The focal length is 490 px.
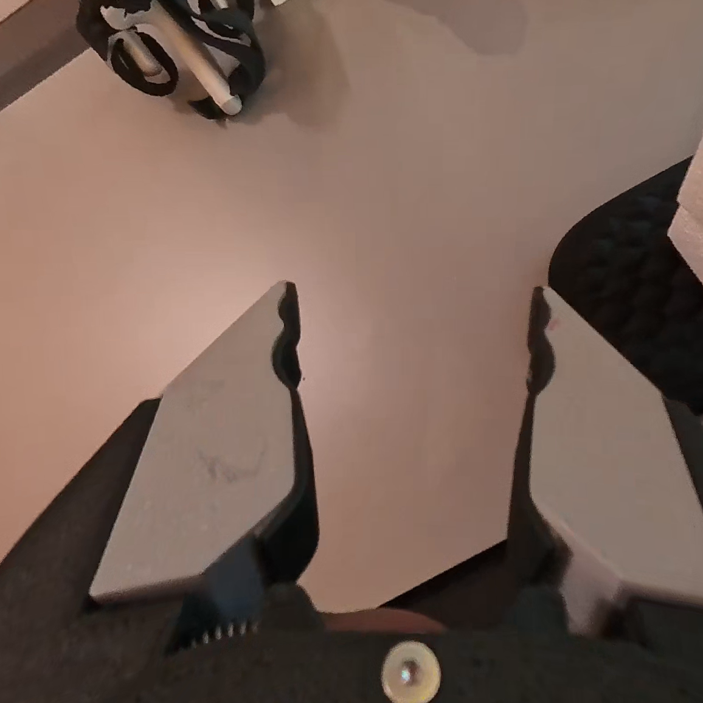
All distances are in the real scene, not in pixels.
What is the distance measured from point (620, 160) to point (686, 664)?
30.2 cm

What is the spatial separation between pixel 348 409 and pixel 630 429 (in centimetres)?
23.8

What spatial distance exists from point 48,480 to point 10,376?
0.329 feet

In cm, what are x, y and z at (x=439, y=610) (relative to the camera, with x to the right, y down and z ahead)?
(5.0, 13.7, 26.1)

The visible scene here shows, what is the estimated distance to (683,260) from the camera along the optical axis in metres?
0.233

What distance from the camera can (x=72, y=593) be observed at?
0.220ft

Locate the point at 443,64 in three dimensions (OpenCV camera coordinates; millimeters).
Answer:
(71, -211, 344)

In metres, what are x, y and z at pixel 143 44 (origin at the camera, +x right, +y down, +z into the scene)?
(-0.159, -0.245, 0.407)

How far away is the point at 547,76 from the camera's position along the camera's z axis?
0.310 metres

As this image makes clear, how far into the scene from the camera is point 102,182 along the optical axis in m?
0.452

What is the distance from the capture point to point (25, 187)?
19.28 inches

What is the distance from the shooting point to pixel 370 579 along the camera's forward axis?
281 mm

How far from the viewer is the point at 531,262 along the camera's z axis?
0.285 meters

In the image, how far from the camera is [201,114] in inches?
15.95

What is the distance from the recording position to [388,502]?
0.287 m
